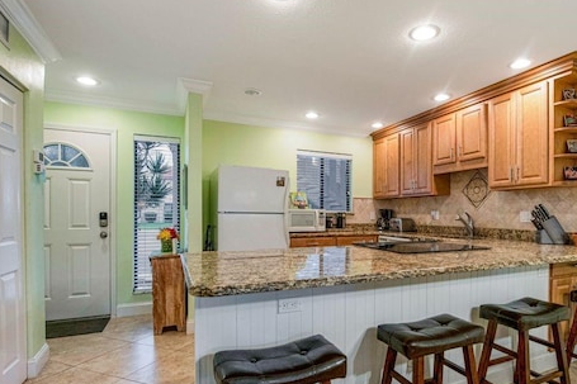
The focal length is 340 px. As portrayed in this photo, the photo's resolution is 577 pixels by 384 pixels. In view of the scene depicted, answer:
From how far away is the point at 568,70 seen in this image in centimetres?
246

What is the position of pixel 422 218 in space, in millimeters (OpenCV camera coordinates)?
(1814, 362, 4413)

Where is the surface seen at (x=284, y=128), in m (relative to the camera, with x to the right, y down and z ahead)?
(-0.02, -0.83, 4.67)

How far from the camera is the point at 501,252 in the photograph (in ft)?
6.99

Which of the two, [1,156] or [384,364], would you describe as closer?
[384,364]

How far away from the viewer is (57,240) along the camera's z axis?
386 centimetres

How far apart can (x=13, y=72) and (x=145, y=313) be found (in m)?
2.70

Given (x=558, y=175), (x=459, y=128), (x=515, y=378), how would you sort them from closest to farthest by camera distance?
(x=515, y=378), (x=558, y=175), (x=459, y=128)

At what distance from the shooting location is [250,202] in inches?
144

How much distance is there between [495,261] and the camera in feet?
5.80

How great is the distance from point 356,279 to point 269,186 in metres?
2.41

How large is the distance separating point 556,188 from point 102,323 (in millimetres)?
4582

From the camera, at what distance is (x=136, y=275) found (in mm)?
4075

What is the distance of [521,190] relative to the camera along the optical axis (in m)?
3.13

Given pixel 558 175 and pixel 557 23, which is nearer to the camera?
pixel 557 23

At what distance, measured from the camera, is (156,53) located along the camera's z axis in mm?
2806

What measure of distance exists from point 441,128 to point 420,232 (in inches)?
56.0

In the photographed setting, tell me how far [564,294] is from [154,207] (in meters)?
4.10

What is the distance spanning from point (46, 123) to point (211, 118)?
1.63 metres

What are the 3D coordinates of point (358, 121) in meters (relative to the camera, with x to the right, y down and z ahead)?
(0.93, -0.91, 4.45)

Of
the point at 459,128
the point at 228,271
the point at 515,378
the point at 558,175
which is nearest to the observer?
the point at 228,271

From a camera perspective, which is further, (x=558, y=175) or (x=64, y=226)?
(x=64, y=226)

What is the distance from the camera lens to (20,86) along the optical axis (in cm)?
253
